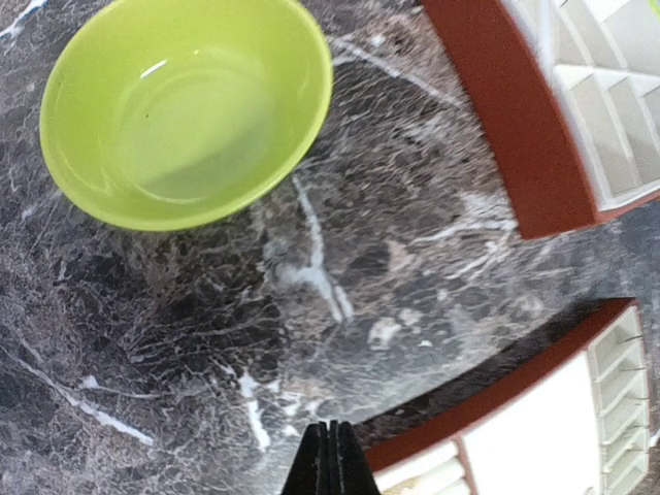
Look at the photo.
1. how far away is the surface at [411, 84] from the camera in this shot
The distance from the camera to the surface at [411, 84] is 17.8 centimeters.
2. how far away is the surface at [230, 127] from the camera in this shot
The distance from the camera to the surface at [230, 127] is 15.1 centimeters.
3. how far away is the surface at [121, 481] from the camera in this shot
The distance from the camera to the surface at [121, 481] is 13.2 centimeters.
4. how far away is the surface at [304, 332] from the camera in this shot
The distance from the camera to the surface at [304, 332] is 15.5 centimeters.
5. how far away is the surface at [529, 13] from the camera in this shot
The distance from the camera to the surface at [529, 13] is 12.1 centimeters.
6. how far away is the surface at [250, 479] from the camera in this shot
The distance from the camera to the surface at [250, 479] is 14.2 centimeters.
